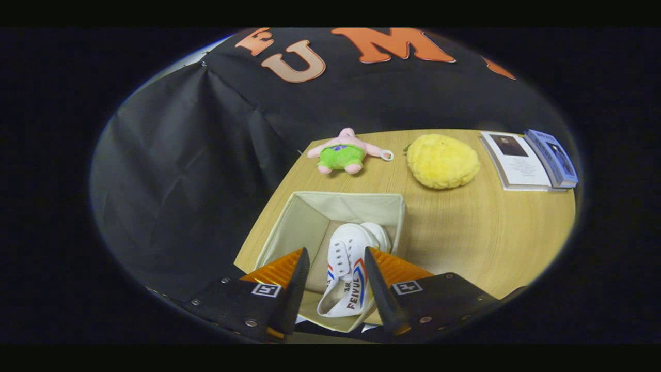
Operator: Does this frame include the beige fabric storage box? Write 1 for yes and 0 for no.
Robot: 1
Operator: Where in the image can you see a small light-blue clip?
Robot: no small light-blue clip in view
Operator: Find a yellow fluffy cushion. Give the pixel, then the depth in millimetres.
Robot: 442,161, 284mm
